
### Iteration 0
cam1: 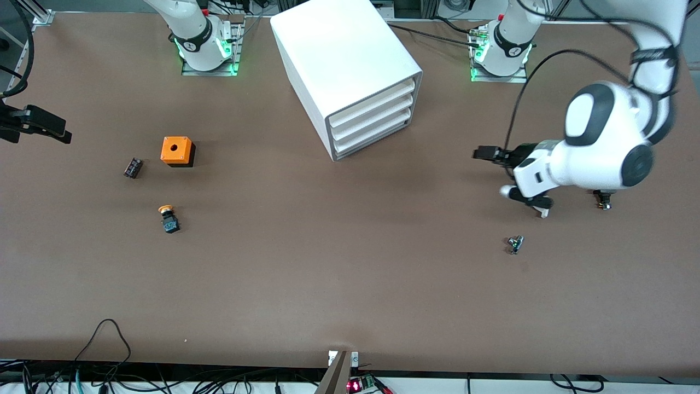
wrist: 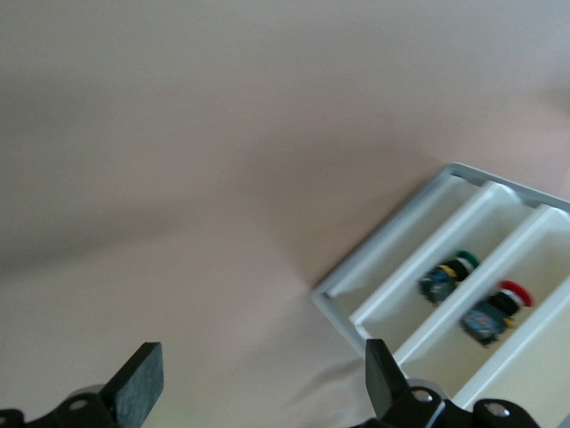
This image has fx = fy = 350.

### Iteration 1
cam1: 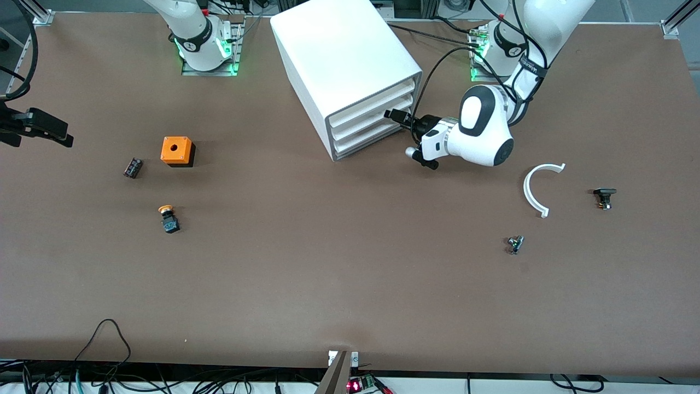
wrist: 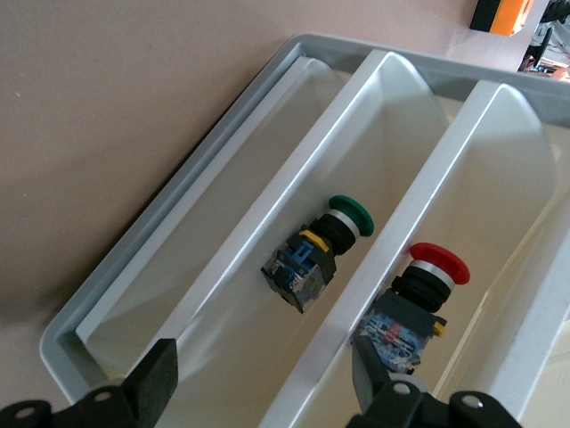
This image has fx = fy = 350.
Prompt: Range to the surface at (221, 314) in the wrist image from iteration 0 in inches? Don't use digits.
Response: seventeen inches

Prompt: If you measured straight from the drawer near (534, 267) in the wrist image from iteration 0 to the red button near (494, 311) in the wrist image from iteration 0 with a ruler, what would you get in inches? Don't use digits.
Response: three inches

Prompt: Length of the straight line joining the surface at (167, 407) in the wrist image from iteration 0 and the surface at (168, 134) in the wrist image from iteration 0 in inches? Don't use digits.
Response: fifteen inches

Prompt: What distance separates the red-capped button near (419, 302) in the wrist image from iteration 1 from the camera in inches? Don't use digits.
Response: seven inches

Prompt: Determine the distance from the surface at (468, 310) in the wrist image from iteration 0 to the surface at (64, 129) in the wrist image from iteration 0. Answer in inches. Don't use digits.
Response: seventeen inches

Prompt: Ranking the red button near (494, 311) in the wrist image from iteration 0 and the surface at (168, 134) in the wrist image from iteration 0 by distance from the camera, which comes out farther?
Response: the red button near (494, 311) in the wrist image from iteration 0

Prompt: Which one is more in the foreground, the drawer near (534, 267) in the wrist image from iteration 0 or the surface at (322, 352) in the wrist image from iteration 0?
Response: the drawer near (534, 267) in the wrist image from iteration 0

